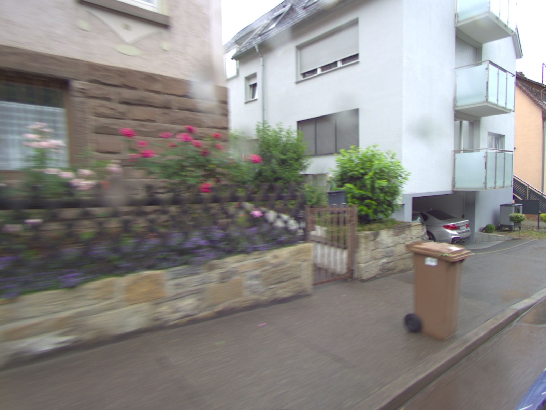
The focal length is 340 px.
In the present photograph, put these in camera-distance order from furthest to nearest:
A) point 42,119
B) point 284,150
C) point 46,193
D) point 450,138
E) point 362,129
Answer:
point 450,138 → point 362,129 → point 284,150 → point 42,119 → point 46,193

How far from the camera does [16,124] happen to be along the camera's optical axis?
4.29 meters

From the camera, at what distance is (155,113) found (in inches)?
203

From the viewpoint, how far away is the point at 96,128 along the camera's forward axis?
4.64 meters

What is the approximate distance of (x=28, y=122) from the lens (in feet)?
14.4

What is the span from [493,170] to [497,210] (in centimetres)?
449

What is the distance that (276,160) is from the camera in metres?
7.90

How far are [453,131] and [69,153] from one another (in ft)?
37.9

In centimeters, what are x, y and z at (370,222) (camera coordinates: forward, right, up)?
(632, 184, -32)

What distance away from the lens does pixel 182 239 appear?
3459 millimetres

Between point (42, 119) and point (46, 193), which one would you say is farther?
point (42, 119)

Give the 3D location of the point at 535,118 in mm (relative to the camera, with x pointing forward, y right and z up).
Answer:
(19707, 15702, 4949)

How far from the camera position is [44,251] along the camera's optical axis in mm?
3085

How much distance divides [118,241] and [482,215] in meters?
14.4

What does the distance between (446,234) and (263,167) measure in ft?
26.3

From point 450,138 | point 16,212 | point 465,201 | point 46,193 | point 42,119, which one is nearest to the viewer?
point 16,212

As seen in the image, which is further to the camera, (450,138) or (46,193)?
(450,138)

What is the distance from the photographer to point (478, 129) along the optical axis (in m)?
13.4

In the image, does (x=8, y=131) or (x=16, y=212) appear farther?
(x=8, y=131)

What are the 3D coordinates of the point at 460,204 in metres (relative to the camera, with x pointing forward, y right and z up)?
(14.08, 7.96, 0.00)

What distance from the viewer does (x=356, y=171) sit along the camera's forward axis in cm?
594

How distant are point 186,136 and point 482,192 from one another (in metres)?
13.0

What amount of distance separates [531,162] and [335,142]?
1580cm
